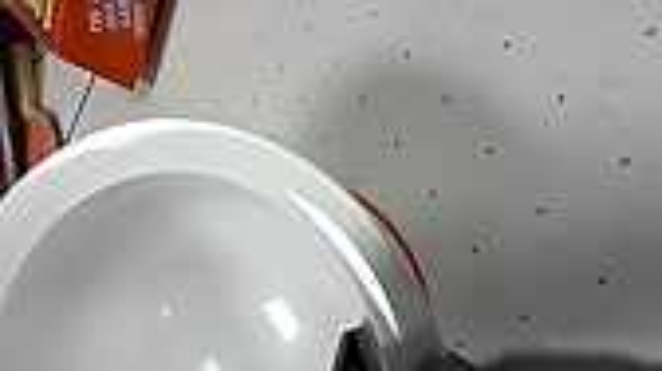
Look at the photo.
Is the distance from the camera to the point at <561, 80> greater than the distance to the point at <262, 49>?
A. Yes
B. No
B
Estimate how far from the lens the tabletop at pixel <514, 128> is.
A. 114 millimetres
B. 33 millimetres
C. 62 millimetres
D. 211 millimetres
A
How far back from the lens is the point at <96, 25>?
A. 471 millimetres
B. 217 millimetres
B
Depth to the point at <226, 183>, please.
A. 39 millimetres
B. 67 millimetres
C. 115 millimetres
C
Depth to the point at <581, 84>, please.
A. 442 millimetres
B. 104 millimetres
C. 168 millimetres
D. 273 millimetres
B
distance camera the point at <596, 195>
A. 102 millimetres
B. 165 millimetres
A
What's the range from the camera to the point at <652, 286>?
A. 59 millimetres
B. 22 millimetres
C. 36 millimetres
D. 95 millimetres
D
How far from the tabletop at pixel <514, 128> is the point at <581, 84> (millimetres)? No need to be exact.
21 millimetres
